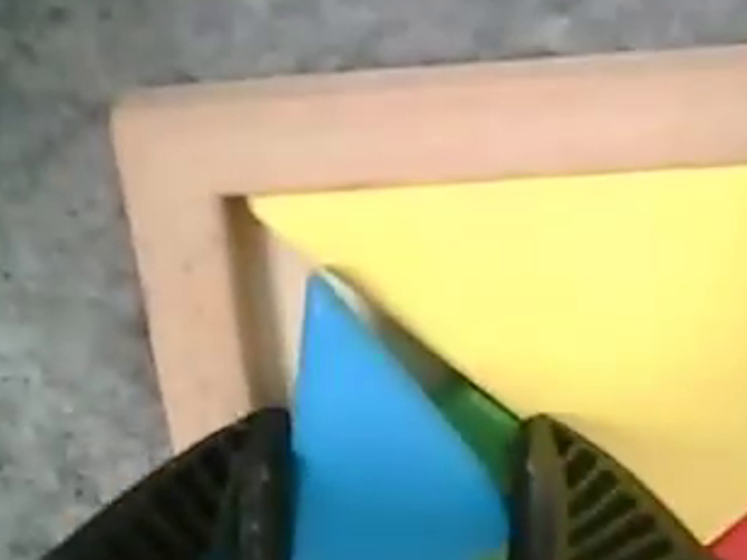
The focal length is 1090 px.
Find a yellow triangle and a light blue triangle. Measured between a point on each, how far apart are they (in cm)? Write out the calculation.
Yellow triangle: at (714, 318), depth ≈ 12.1 cm
Light blue triangle: at (401, 507), depth ≈ 11.7 cm
Offset in the image plane ≈ 4.0 cm
Depth offset = 12.1 − 11.7 = 0.4 cm
Straight-line distance = √(offset in the image plane² + depth offset²) = √(4.0² + 0.4²) = 4.0 cm
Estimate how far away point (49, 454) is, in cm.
13.9
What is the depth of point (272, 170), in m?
0.115
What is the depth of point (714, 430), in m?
0.126
